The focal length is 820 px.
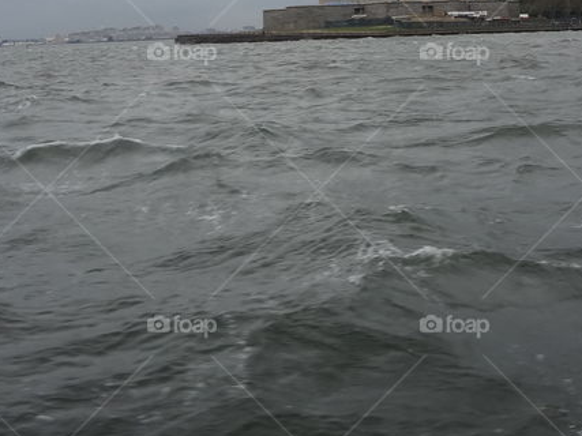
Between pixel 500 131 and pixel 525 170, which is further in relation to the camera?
pixel 500 131

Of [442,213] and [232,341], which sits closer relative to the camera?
[232,341]

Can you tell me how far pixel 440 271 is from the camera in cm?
1081

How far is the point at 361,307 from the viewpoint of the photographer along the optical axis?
9.99 metres

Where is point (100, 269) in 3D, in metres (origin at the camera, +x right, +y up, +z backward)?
(-2.62, -0.69, -12.33)

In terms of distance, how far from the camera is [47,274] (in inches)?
483

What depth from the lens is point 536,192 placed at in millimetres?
14344

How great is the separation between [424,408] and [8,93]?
4035cm

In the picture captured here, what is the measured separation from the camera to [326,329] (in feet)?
31.2

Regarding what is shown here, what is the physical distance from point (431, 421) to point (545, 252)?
15.2 feet

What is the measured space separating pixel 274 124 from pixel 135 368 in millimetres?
16210

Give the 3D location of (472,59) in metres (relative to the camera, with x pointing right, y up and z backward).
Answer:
(12.30, 10.80, -54.45)

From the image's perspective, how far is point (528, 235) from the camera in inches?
472

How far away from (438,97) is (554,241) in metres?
19.1

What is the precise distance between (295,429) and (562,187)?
353 inches

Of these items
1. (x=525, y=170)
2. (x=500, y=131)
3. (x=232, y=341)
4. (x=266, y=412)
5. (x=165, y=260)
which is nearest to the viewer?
(x=266, y=412)

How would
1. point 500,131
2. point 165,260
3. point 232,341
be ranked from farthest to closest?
point 500,131
point 165,260
point 232,341

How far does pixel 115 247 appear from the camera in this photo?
1334 cm

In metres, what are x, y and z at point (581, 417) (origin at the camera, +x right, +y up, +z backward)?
(2.50, -1.73, -7.00)

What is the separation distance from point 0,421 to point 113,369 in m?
1.19

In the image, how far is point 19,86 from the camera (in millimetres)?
49300

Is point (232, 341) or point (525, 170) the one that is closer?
point (232, 341)

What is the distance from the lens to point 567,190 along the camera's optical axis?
14.4 m
